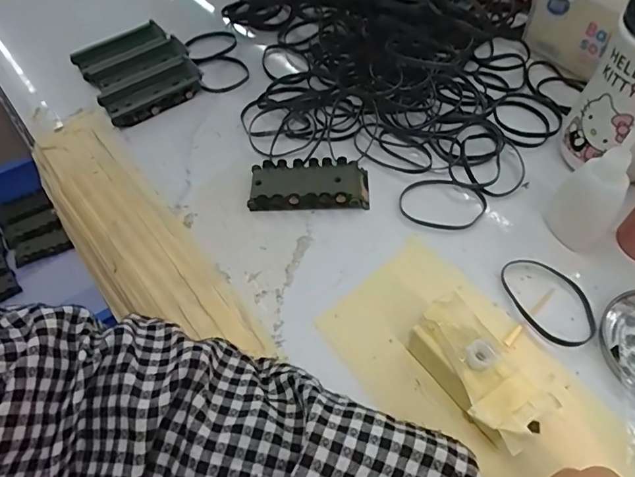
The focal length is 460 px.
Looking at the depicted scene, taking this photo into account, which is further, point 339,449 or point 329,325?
point 329,325

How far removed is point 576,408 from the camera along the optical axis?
0.907 ft

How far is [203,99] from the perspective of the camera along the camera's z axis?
18.16 inches

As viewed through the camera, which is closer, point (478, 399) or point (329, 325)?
point (478, 399)

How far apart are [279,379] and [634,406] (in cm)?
20.5

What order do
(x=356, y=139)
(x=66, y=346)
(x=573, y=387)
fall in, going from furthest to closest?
1. (x=356, y=139)
2. (x=573, y=387)
3. (x=66, y=346)

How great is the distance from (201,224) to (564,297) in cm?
27.8

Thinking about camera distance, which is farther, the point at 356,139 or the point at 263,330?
the point at 356,139

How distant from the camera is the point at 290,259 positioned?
0.349 metres

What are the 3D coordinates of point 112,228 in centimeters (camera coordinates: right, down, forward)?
(-16.5, -0.8, 36.9)

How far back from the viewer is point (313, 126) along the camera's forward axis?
41.6 centimetres

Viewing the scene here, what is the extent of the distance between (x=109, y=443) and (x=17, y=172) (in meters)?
0.655

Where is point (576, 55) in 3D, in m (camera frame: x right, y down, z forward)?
(0.253, -0.179, 0.448)

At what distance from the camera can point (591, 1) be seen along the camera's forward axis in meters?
0.407

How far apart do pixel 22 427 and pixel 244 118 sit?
12.38 inches

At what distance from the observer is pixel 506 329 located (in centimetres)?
30.6

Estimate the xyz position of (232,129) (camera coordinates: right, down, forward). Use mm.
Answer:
(-80, -103, 432)

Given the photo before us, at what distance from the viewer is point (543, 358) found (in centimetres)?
29.5

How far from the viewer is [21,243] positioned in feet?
2.318

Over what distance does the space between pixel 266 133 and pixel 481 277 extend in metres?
0.223

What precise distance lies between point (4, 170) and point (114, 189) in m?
0.450

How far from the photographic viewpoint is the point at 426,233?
35.4cm

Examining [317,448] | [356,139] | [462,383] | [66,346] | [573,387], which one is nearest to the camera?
[317,448]
